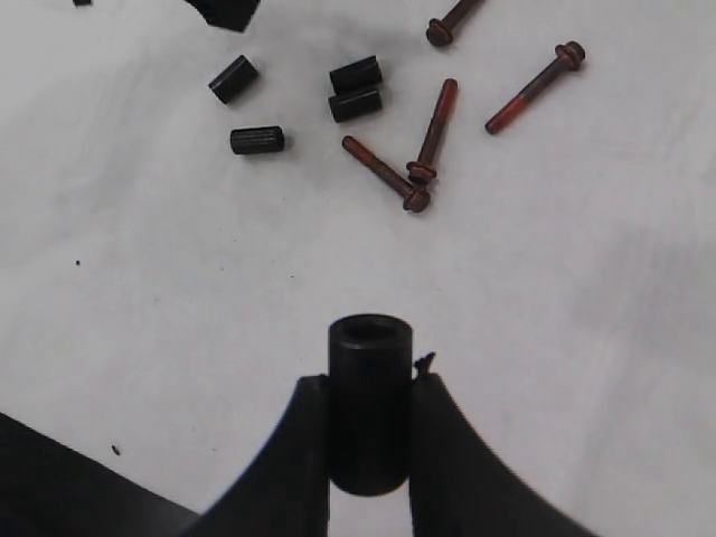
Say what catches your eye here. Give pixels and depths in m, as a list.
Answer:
- black sleeve [370,425]: 0.106 m

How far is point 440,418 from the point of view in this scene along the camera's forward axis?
0.094 m

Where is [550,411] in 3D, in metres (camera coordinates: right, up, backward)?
(0.111, -0.098, -0.328)

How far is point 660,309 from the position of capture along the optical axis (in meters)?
0.329

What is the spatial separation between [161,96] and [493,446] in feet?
1.125

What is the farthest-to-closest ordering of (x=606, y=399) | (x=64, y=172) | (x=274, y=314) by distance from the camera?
(x=64, y=172)
(x=274, y=314)
(x=606, y=399)

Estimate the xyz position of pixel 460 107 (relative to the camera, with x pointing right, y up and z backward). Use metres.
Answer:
(0.067, 0.095, -0.378)

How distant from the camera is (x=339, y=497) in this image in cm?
33.6

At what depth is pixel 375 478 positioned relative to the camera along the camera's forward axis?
0.108 m

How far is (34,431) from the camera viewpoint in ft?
1.271

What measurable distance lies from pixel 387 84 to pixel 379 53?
0.026 meters

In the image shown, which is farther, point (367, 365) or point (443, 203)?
point (443, 203)

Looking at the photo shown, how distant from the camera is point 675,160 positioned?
0.345m

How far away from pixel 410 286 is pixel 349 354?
0.256 metres

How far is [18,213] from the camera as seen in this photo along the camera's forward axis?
426 mm

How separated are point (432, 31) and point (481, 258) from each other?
15.9 cm

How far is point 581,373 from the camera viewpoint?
329 mm
